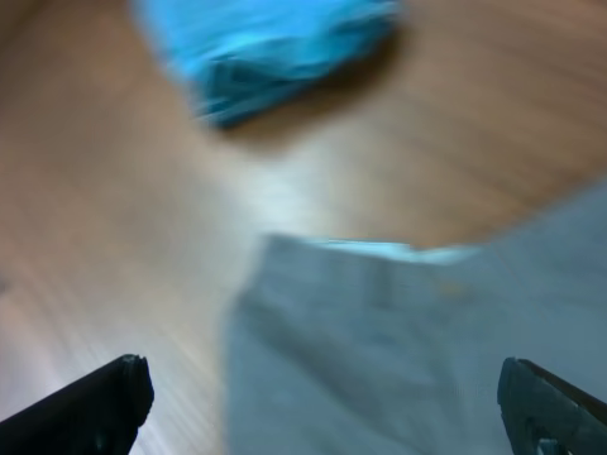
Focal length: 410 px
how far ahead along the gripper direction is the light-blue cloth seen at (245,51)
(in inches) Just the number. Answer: 14.5
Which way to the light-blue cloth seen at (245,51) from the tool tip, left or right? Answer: left
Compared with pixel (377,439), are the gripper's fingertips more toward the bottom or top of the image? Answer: top
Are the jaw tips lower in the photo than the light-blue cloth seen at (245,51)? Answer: yes
